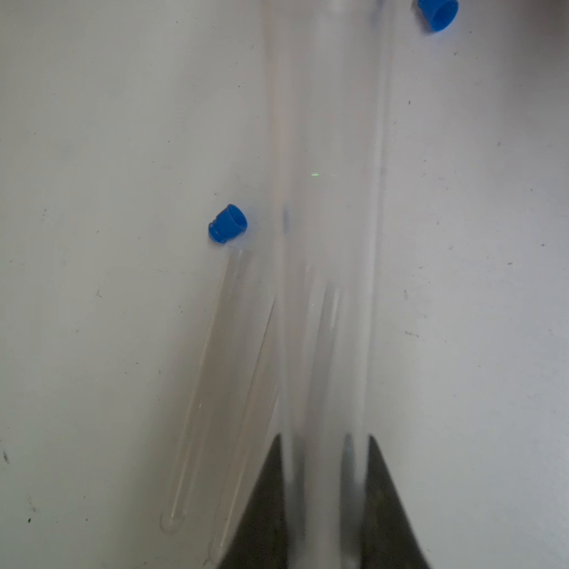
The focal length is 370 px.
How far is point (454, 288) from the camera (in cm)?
18.0
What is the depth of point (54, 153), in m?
0.29
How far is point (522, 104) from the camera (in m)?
0.18
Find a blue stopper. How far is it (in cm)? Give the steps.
Pixel: (227, 224)
Edges: (212, 240), (243, 213)
Size in the image = sqrt((243 - 212)^2 + (240 - 213)^2) = 41 px
Actual size ≈ 2.3 cm
Depth = focal length * actual size / size in the image = 370 * 2.3 / 41 = 20.8 cm
